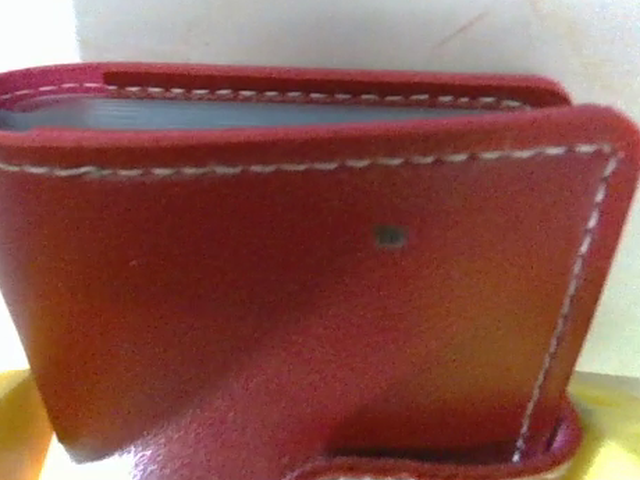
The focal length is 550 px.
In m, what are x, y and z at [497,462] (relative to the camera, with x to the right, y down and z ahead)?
(0.022, 0.028, 0.074)

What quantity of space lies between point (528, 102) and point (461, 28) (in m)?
0.012

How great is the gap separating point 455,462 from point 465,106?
0.045 meters

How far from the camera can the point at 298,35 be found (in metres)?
0.065

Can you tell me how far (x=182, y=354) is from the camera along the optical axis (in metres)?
0.063

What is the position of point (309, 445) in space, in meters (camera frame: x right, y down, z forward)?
(-0.001, 0.026, 0.071)

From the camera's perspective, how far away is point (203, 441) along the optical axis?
0.235 feet

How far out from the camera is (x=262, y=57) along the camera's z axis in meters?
0.066

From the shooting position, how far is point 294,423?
0.226 ft

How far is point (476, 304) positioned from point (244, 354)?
1.03 inches

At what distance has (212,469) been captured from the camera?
0.074 meters

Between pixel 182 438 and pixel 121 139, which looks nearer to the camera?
pixel 121 139

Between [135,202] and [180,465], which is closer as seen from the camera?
[135,202]

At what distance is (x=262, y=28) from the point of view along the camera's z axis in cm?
6.4

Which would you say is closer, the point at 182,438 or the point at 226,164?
the point at 226,164

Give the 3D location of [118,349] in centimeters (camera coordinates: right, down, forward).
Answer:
(-2.4, 1.3, 6.3)

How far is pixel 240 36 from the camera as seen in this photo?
6.5 cm

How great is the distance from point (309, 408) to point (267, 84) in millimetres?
39

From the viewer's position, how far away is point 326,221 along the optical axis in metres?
0.054

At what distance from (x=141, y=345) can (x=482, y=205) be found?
0.133ft
